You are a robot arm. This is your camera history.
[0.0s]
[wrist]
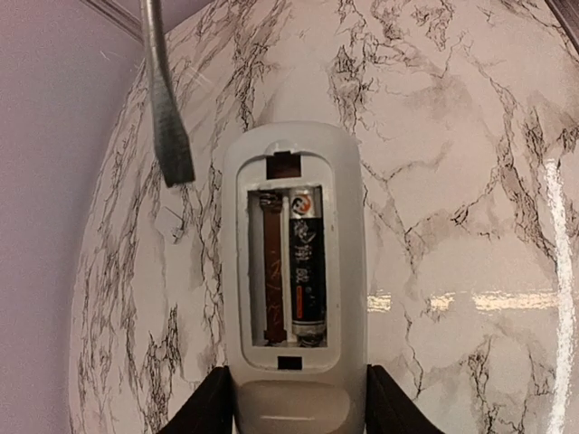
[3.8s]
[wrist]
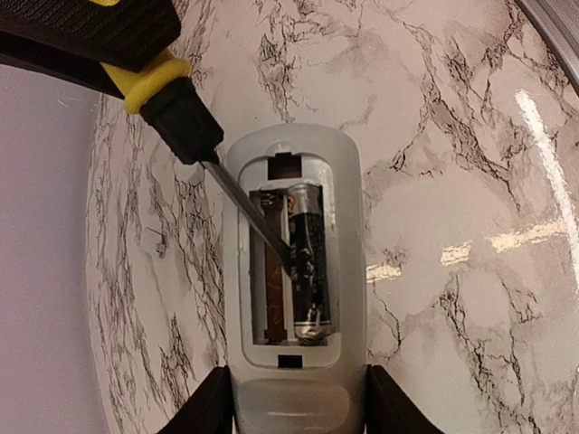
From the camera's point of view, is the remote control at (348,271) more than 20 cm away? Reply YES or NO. NO
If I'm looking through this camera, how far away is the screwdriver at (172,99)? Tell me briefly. Close to 6.0 cm.
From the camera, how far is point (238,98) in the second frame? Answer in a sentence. I'd say 27.8 cm.
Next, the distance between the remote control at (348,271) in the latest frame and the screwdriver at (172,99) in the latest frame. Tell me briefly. About 6.4 cm apart.
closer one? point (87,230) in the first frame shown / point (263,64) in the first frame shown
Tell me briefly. Should be point (263,64) in the first frame shown.
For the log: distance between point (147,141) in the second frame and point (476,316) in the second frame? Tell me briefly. ~41.8 cm
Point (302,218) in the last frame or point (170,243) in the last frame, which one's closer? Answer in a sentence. Point (302,218) in the last frame is nearer.
